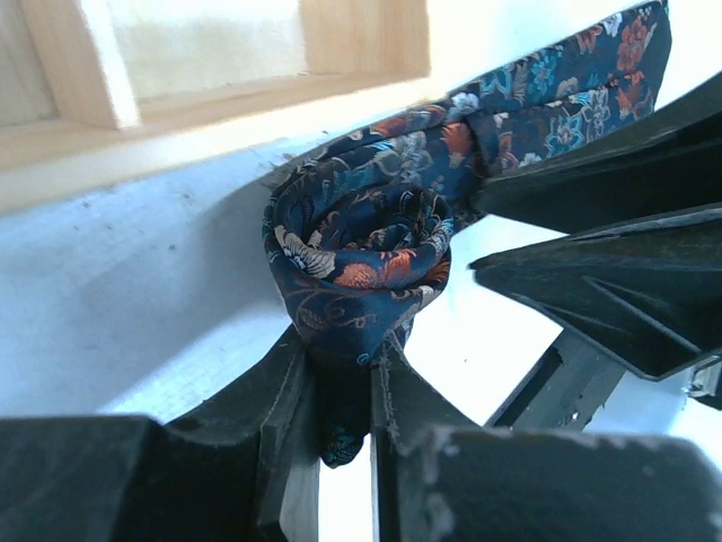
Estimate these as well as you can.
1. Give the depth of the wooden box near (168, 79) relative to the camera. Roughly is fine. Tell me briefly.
Approximately 131 millimeters.
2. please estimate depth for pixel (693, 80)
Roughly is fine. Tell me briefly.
Somewhere near 434 millimeters.
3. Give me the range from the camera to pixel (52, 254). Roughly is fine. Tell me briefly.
125 millimeters from the camera.
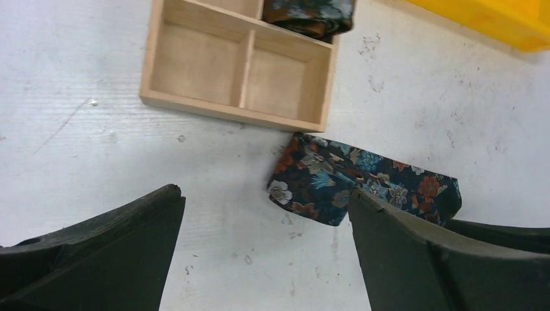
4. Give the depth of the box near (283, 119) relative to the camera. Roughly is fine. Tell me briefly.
Approximately 246 millimeters.
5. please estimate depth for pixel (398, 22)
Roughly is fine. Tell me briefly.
Somewhere near 353 millimeters.
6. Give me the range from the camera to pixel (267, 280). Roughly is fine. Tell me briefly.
311 millimeters from the camera.
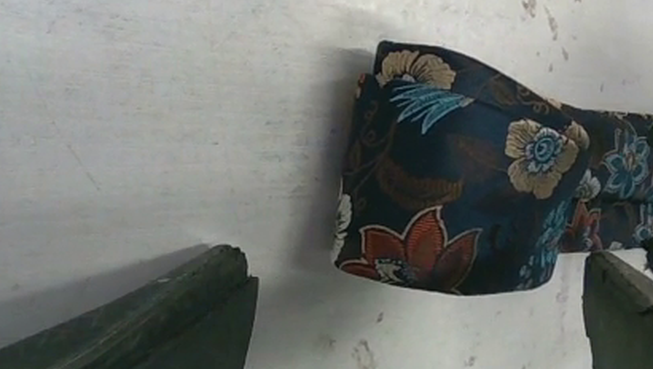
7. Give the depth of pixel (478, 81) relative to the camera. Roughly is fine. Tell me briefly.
Approximately 151 millimeters.
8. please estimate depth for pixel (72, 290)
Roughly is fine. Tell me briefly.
Somewhere near 139 millimeters.
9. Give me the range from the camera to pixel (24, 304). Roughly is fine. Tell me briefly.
134 millimeters from the camera.
